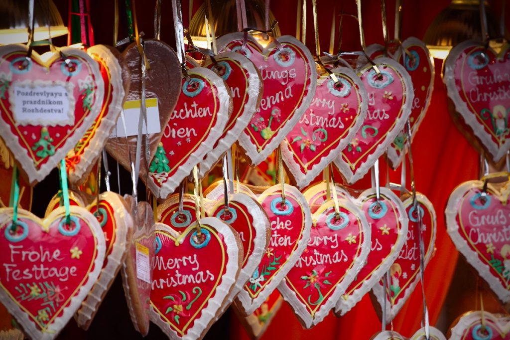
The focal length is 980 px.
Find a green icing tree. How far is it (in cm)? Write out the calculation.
Pixel: (160, 161)
Edge pixels: (158, 173), (161, 143)
Span in pixels = sqrt((161 - 158)^2 + (173 - 143)^2) = 30 px
Actual span: about 4.2 cm
Depth = focal length * actual span / span in pixels = 980 * 4.2 / 30 = 137.2 cm
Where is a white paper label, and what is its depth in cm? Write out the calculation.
Pixel: (42, 103)
Edge pixels: (9, 99), (72, 109)
Span in pixels = sqrt((72 - 9)^2 + (109 - 99)^2) = 64 px
Actual span: about 8.3 cm
Depth = focal length * actual span / span in pixels = 980 * 8.3 / 64 = 127.1 cm
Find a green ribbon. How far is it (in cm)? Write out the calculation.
Pixel: (15, 197)
Edge pixels: (14, 232), (15, 164)
Span in pixels = sqrt((15 - 14)^2 + (232 - 164)^2) = 68 px
Actual span: about 9.0 cm
Depth = focal length * actual span / span in pixels = 980 * 9.0 / 68 = 129.7 cm
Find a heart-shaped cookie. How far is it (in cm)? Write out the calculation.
Pixel: (105, 116)
Edge pixels: (77, 185), (118, 52)
Span in pixels = sqrt((118 - 77)^2 + (185 - 52)^2) = 139 px
Actual span: about 18.3 cm
Depth = focal length * actual span / span in pixels = 980 * 18.3 / 139 = 129.0 cm
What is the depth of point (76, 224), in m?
1.308
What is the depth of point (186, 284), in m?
1.406
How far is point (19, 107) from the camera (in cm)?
125.5
